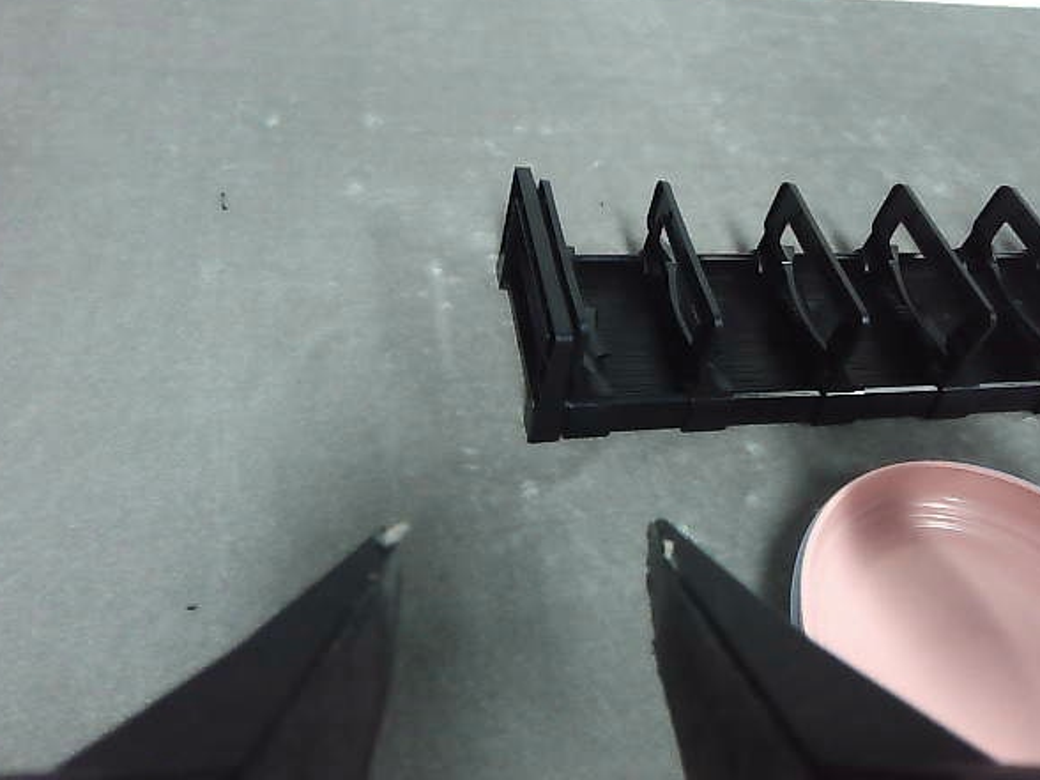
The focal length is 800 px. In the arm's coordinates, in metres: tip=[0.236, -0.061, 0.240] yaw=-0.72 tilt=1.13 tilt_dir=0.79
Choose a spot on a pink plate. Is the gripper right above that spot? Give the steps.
Pink plate: pixel (940, 568)
Spot straight below the gripper: below the image
Offset right in the image ≈ 0.228 m
Offset up in the image ≈ 0.133 m
Image right, in the arm's axes = (cos(yaw), sin(yaw)) = (cos(-0.72), sin(-0.72)) = (0.752, -0.659)
Image up, in the arm's axes = (-sin(yaw), cos(yaw)) = (0.659, 0.752)
Move = offset right × image right + offset up × image up = 0.228 × (0.752, -0.659) + 0.133 × (0.659, 0.752) = (0.259, -0.050) m
New position = tip + move = (0.236, -0.061) + (0.259, -0.050) = (0.495, -0.111) m
Distance to move = √(0.259² + (-0.050)²) = 0.264 m
Lined up (within 0.02 m)? 0.264 ≥ 0.02, so no
